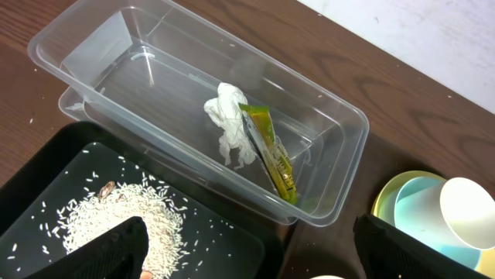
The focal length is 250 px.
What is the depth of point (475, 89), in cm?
44.7
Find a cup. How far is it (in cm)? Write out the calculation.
Location: (445, 214)
Opposite edges: (445, 181), (445, 244)
Span in pixels = 244 − 181 = 63 px
Physical span ≈ 6.8 cm
Distance from the camera = focal length × physical span ÷ span in pixels = 250 × 6.8 ÷ 63 = 27.0 cm
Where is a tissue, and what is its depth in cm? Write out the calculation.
Location: (222, 109)
Opposite edges: (218, 86), (247, 163)
Span in pixels = √((247 − 218)² + (163 − 86)²) = 82 px
Physical span ≈ 10.2 cm
Distance from the camera = focal length × physical span ÷ span in pixels = 250 × 10.2 ÷ 82 = 31.1 cm
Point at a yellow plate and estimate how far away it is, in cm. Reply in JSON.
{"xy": [399, 179], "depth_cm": 34.4}
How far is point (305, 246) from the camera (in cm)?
30.7
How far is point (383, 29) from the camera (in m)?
0.436
